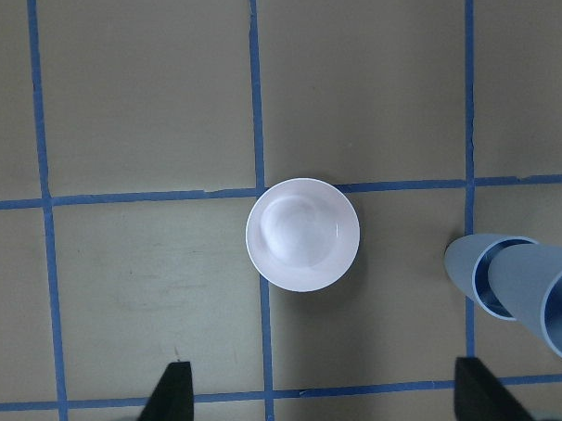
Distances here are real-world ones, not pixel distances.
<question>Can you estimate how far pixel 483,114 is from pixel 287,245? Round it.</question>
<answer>27 cm</answer>
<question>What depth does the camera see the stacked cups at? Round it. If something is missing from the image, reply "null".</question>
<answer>37 cm</answer>
